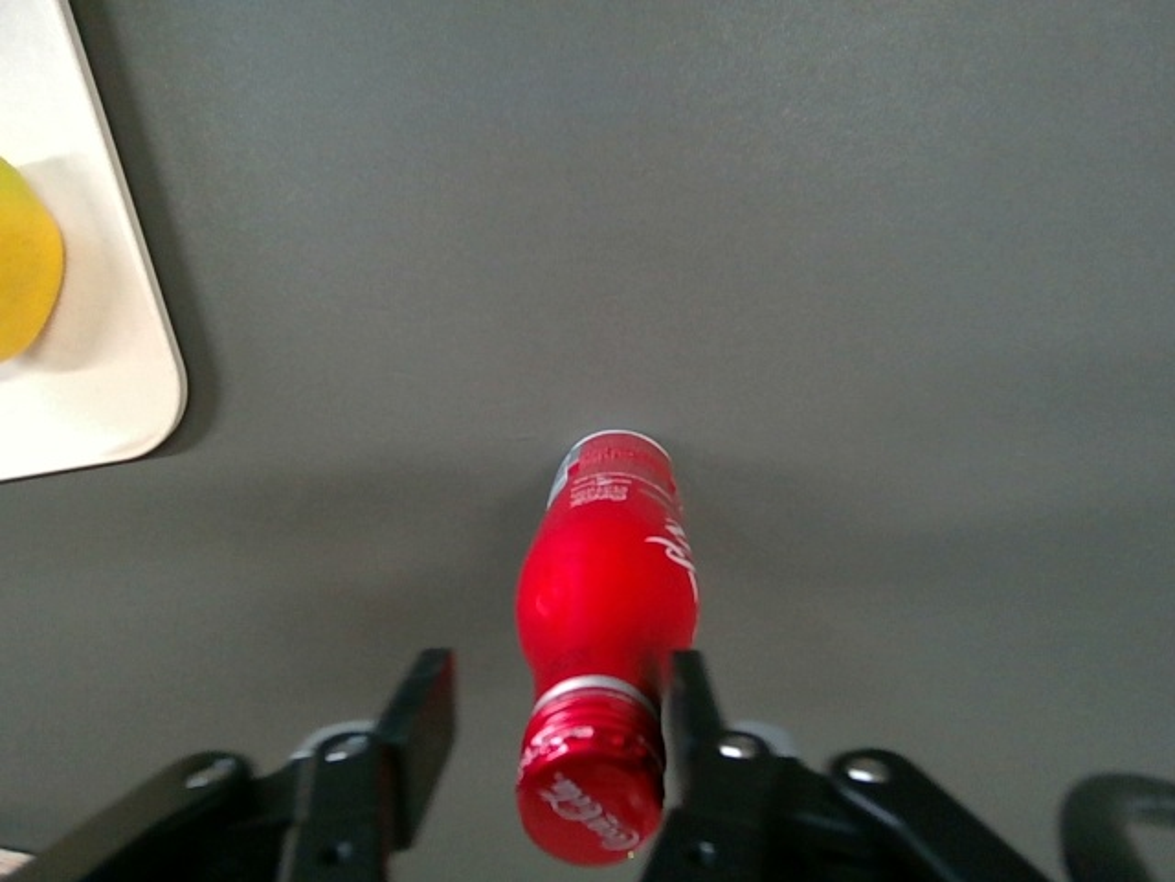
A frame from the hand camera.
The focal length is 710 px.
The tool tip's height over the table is 148 mm.
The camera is 287 mm above the table.
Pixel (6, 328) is 29 mm above the table.
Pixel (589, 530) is 111 mm above the table.
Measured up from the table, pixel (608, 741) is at 177 mm.
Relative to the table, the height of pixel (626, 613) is 137 mm.
